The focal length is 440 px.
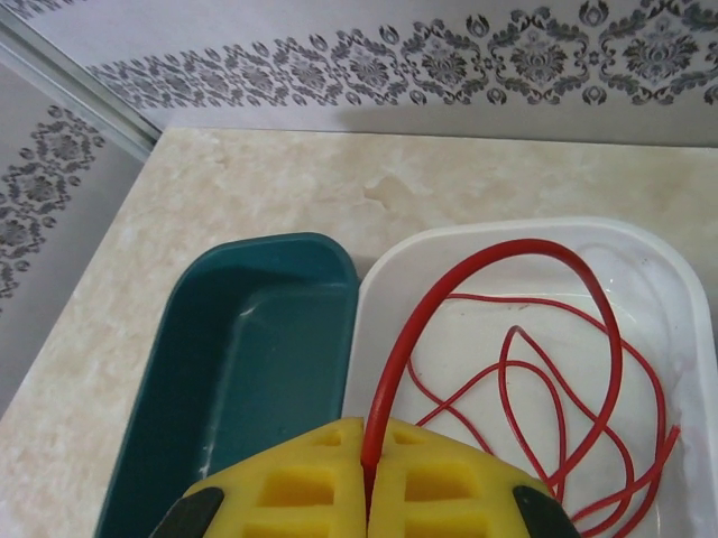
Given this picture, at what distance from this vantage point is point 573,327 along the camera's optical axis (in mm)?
253

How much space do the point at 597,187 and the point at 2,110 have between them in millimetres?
590

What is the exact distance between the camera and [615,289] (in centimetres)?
23.6

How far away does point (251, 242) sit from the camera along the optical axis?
12.21 inches

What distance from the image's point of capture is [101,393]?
425 mm

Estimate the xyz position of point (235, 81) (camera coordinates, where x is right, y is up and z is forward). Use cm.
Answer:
(-11.5, 17.8, 40.5)

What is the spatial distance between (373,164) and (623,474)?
28.0 centimetres

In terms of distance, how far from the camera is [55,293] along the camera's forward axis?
555mm

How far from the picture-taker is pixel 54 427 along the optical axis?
437mm

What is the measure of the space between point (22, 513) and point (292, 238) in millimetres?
384

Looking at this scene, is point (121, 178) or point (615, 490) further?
point (121, 178)

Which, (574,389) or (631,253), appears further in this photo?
(574,389)

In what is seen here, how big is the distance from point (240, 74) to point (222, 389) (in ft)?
0.90

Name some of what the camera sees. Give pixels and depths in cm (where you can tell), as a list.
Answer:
- white tray (640,269): 20.8 cm
- red cable (505,247)

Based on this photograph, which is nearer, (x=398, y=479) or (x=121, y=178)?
(x=398, y=479)

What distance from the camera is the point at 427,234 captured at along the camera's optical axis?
0.25 meters

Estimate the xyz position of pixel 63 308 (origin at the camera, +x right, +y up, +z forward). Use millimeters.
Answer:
(-383, -45, 566)

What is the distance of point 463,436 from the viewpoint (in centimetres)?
25.7
